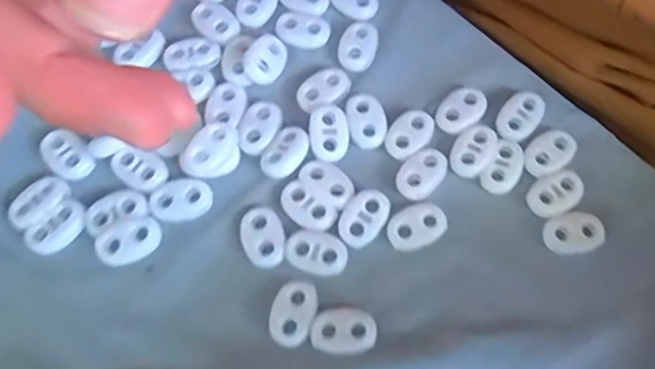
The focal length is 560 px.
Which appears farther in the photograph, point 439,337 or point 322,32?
point 322,32

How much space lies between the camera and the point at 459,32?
23.5 cm

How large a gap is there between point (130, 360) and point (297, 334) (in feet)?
0.186

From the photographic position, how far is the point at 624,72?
0.208m

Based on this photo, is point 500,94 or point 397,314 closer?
point 397,314

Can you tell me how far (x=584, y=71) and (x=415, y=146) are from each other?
0.077 metres

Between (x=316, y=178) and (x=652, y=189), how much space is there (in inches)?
5.06

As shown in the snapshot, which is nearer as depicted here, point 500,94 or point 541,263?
point 541,263

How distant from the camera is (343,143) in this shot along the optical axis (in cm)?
21.6

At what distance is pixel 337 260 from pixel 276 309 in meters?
0.027

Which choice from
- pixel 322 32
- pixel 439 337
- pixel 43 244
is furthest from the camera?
pixel 322 32

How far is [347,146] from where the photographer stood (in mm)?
217

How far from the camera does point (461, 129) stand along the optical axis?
0.215 m

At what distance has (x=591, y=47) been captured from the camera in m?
0.209

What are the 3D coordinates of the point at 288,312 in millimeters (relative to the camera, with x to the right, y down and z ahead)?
(-12, 44, 196)

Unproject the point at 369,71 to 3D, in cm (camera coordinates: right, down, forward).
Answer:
(1.8, -4.6, 22.9)

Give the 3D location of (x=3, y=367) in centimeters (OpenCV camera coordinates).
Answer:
(-10.6, 6.1, 19.9)

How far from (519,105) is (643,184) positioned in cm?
5.6

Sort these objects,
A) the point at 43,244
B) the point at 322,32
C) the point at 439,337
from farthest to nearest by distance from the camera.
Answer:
the point at 322,32 > the point at 43,244 > the point at 439,337

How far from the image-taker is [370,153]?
217 millimetres

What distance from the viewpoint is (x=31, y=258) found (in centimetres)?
21.2

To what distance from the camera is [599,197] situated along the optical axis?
201 mm

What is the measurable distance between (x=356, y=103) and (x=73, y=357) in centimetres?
13.4
